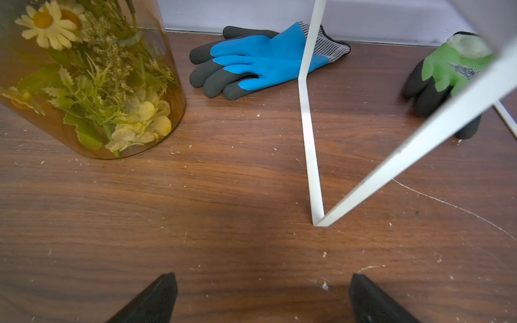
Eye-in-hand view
Is my hand nearer to the green glove at <444, 73> or to the blue glove at <261, 58>? The blue glove.
